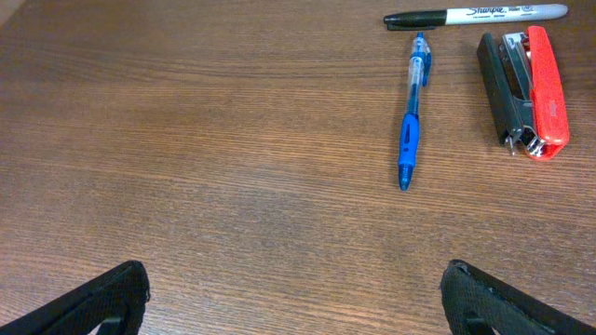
<question>Which direction, right or left as seen by the camera, moves the stapler seen at (518, 63) horizontally farther from the blue pen seen at (421, 59)?
a. left
b. right</question>
<answer>b</answer>
<question>Should I tell a person facing the camera to turn to their left from the blue pen seen at (421, 59) to find the stapler seen at (518, 63)?
a. no
b. yes</question>
<answer>b</answer>
